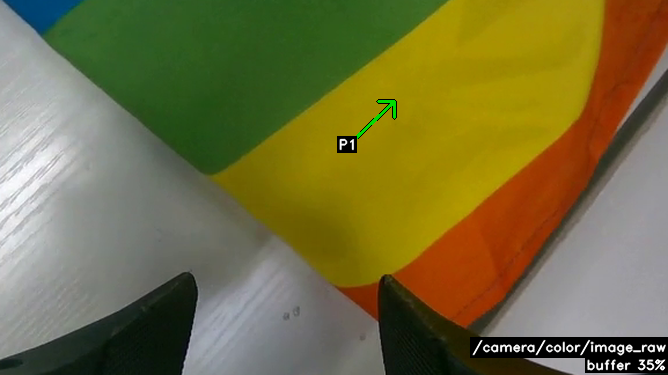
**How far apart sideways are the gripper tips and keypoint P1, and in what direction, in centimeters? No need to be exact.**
4 cm right, more or less.

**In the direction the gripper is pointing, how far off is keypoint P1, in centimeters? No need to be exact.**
I'd say 6 cm.

